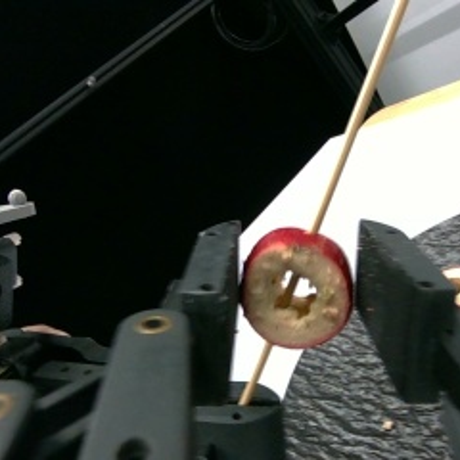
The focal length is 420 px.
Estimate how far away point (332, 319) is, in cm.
8.3
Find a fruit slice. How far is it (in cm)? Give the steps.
Pixel: (296, 321)
Opposite edges: (297, 229), (297, 347)
Span in pixels = 347 - 229 = 118 px
True span ≈ 2.4 cm
Depth = focal length · true span / span in pixels = 420 · 2.4 / 118 = 8.5 cm
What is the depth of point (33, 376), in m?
0.15
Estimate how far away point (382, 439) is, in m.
0.18
